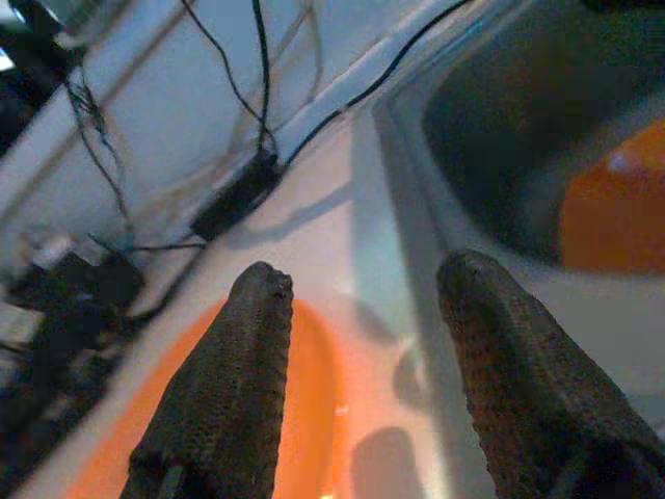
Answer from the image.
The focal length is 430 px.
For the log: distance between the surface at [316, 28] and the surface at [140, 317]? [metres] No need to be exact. 0.38
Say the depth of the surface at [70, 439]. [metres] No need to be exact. 0.38
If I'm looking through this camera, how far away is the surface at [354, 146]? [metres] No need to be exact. 0.40
